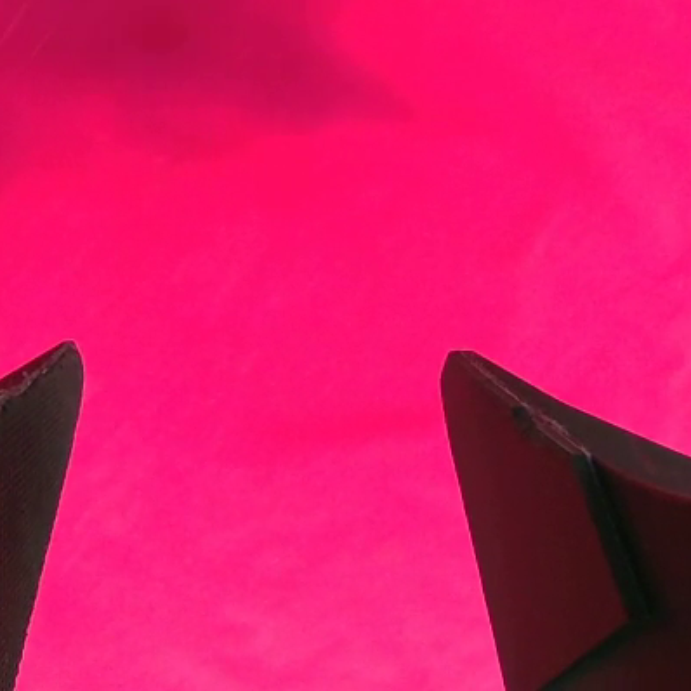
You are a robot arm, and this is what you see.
Input: tcp to the red cloth seen at [282, 205] along the approach axis, how far
[millimeters] Reply in plain English.
Output: The red cloth seen at [282, 205]: 64 millimeters.
Input: How far do the fingertips need to slide left or right to match up with the red cloth seen at [282, 205] in millimeters? Reply in plain English.
Output: Roughly 4 millimeters to the right for the red cloth seen at [282, 205].
